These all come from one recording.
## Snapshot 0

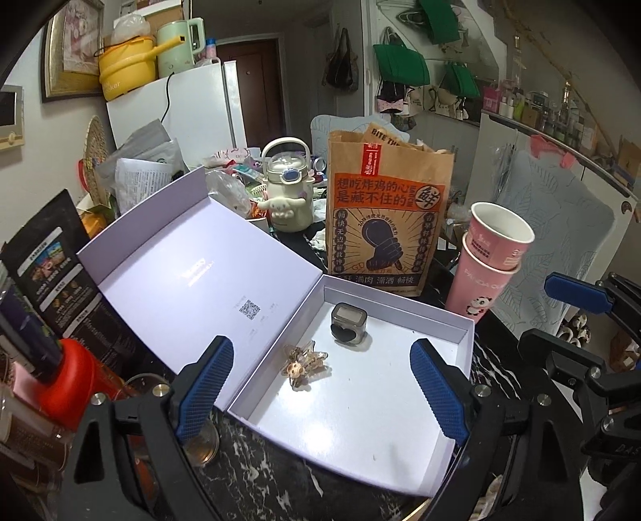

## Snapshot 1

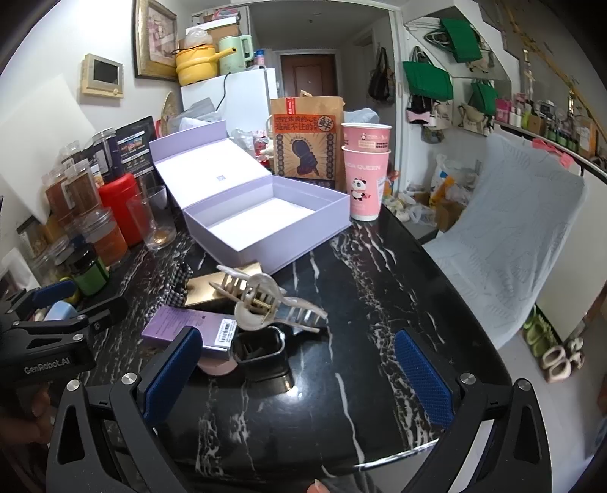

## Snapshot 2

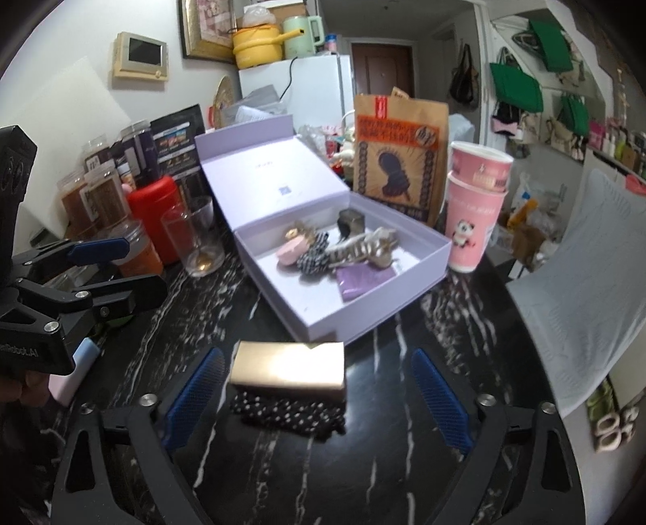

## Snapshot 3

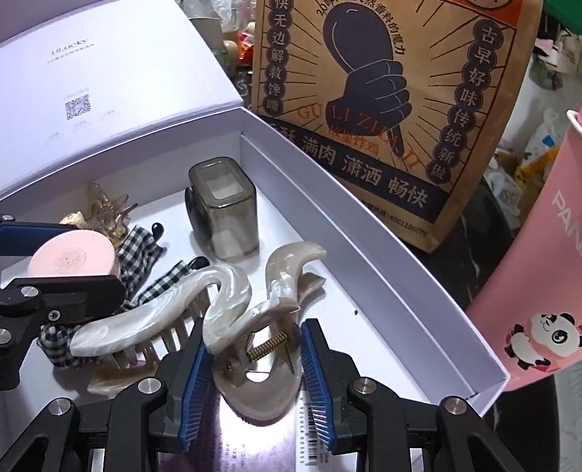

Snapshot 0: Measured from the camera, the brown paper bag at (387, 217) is 29.2 cm away.
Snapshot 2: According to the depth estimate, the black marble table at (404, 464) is 14.6 cm from the camera.
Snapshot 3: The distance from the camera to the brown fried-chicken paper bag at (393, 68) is 13.9 cm.
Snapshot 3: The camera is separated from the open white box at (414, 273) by 12.2 cm.
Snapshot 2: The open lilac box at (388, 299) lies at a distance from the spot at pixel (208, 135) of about 44.8 cm.
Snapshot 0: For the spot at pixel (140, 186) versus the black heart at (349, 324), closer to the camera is the black heart at (349, 324).
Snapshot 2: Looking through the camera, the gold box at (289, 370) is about 19.4 cm away.
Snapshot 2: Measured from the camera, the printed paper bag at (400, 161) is 36.9 cm away.
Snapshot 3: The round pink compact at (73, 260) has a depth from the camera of 12.0 cm.
